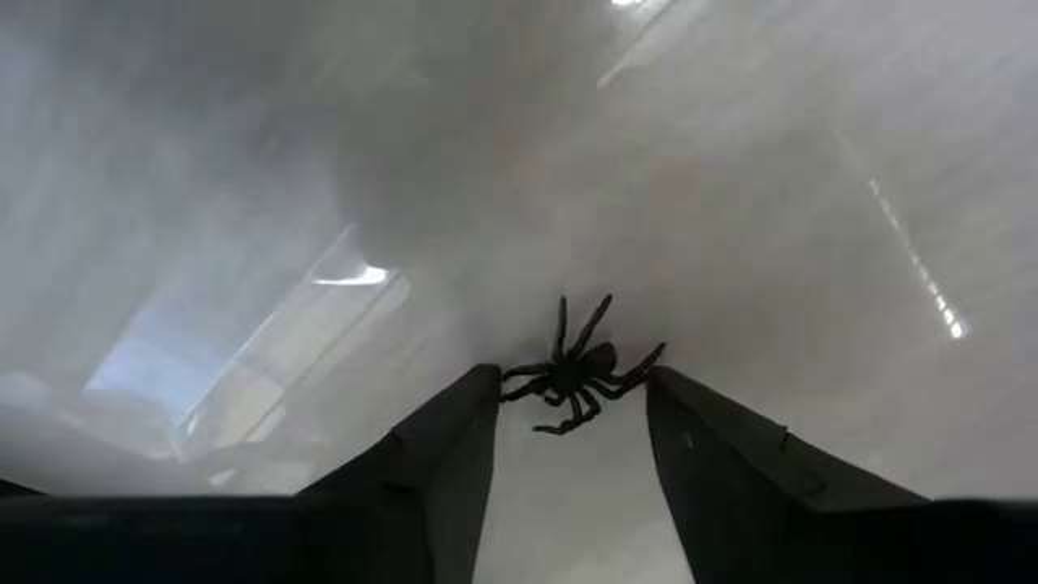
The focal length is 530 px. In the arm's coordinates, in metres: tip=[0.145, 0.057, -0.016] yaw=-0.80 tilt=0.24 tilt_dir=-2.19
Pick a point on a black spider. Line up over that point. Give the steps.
Black spider: at (578, 372)
Spot straight below the gripper: (572, 388)
Error right in the image ~ 0.001 m
Error up in the image ~ 0.009 m
Image right, in the arm's axes = (cos(yaw), sin(yaw)) = (cos(-0.80), sin(-0.80)) = (0.697, -0.717)
Image up, in the arm's axes = (-sin(yaw), cos(yaw)) = (0.717, 0.697)
Move = error right * image right + error up * image up = 0.001 * (0.697, -0.717) + 0.009 * (0.717, 0.697) = (0.007, 0.006) m
New position = tip + move = (0.145, 0.057) + (0.007, 0.006) = (0.152, 0.063) m
Length of the move = sqrt(0.007**2 + 0.006**2) = 0.009 m
Already lined up (within 0.02 m)? 0.009 < 0.02, so yes
